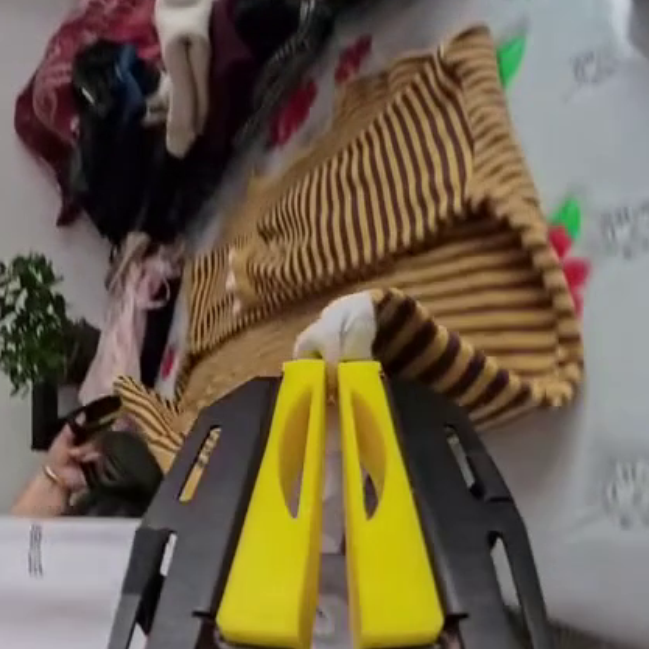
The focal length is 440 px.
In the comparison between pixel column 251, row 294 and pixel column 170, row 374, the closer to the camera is pixel column 251, row 294.
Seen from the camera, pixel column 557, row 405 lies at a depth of 17.7 centimeters.
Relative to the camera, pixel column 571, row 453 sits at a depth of 17.9 centimeters.
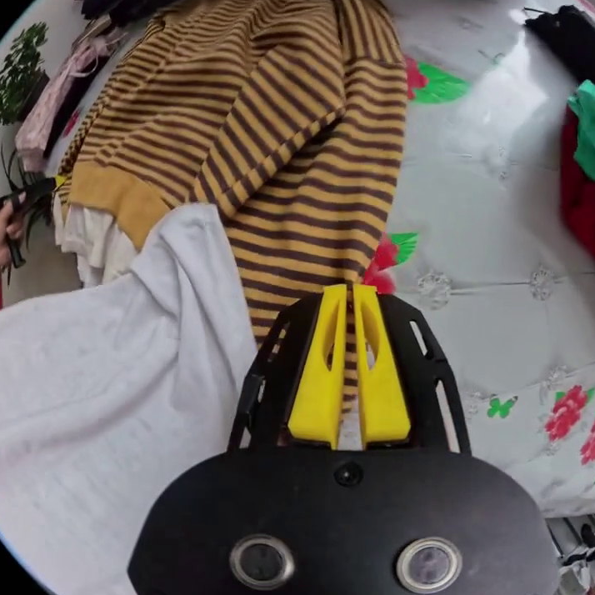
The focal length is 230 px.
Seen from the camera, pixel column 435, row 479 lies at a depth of 3.7 centimeters.
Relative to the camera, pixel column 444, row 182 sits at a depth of 13.1 centimeters.
